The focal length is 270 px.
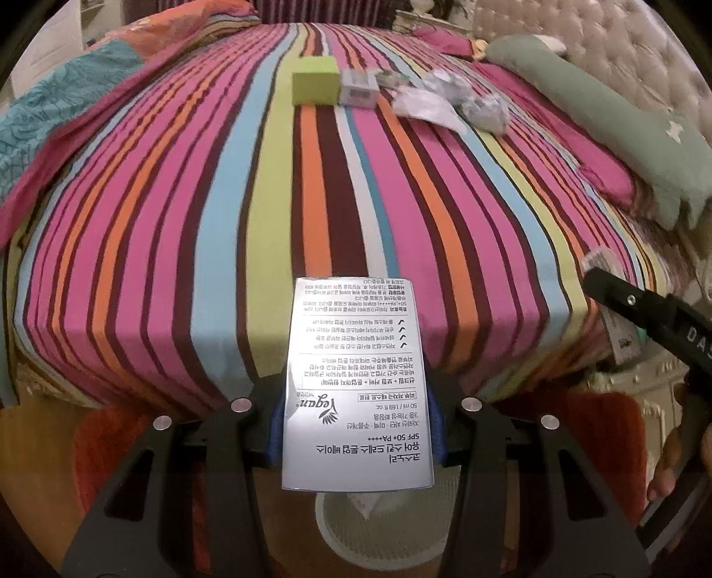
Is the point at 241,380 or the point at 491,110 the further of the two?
the point at 491,110

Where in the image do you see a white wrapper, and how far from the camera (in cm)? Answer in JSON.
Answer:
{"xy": [423, 107], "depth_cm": 24.8}

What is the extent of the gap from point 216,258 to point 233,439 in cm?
13.6

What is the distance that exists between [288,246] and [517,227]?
7.95 inches

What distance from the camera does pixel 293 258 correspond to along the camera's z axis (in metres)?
0.173

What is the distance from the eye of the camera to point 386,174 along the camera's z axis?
22.3cm

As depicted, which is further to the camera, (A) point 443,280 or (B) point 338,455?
(A) point 443,280

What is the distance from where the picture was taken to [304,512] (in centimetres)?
43.5

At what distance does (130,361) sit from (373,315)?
18.6cm

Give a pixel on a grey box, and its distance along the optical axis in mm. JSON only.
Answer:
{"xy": [359, 89], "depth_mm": 267}

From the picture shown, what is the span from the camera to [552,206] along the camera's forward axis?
256 millimetres

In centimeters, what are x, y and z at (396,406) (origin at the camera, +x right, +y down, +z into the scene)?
(1.3, 3.7, 8.0)

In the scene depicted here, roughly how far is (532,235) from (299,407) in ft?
0.814

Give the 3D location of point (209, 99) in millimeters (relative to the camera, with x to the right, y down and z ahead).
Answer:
(-209, -270, 278)

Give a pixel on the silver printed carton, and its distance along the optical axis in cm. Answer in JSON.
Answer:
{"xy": [356, 387], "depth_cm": 8.4}

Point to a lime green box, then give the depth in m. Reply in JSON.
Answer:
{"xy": [314, 87], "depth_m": 0.258}

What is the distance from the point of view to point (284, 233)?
17.9cm

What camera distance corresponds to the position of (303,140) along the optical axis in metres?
0.236

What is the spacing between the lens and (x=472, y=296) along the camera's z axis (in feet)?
0.599

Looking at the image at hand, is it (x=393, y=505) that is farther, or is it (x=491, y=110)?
(x=393, y=505)

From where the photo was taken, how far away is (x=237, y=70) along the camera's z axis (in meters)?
0.348
